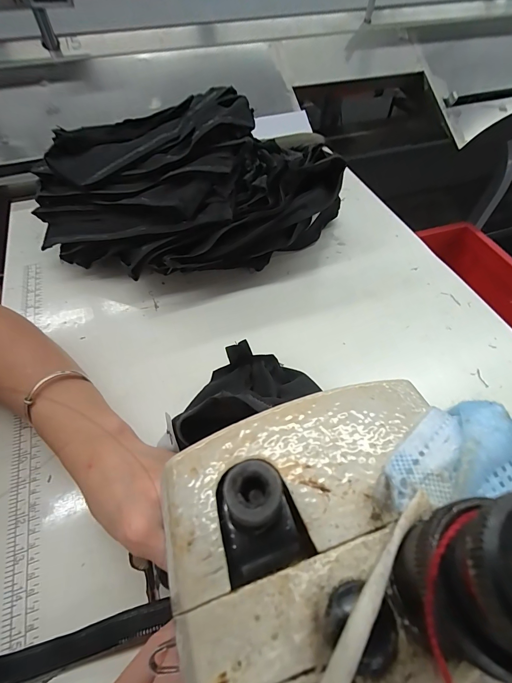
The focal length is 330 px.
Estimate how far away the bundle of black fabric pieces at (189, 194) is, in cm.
39.4
